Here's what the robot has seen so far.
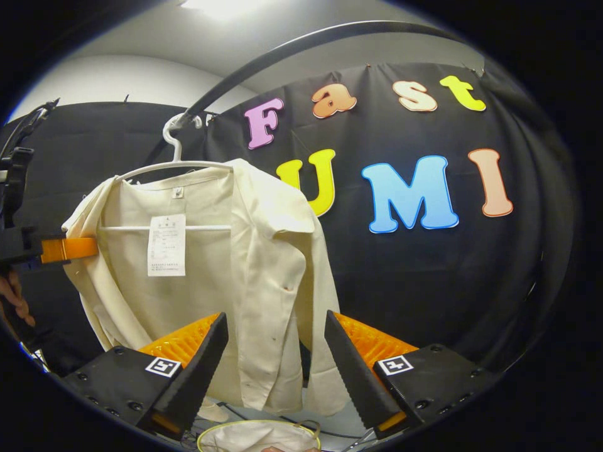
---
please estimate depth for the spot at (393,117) about 25.1 inches
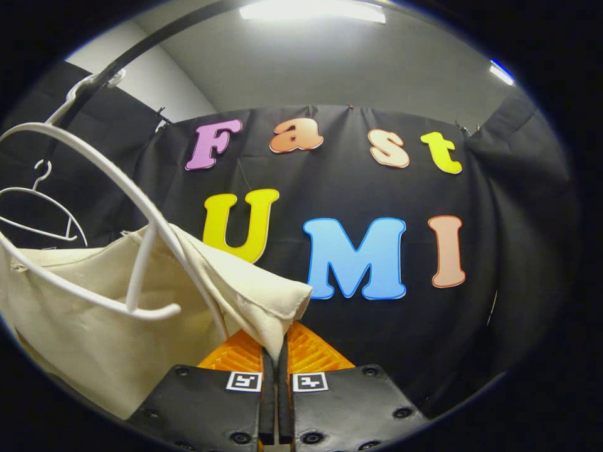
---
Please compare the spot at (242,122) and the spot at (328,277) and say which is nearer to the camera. the spot at (328,277)
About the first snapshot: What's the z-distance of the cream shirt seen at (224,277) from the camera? about 9.5 inches
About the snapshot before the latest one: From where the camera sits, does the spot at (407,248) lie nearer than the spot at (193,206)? no
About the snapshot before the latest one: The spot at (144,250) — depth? about 8.5 inches
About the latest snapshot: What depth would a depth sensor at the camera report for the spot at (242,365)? about 2.8 inches
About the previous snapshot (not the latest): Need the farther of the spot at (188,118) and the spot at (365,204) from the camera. the spot at (365,204)
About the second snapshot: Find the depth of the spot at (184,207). about 27.3 inches
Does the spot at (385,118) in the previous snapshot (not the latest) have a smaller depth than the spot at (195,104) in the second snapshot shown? yes
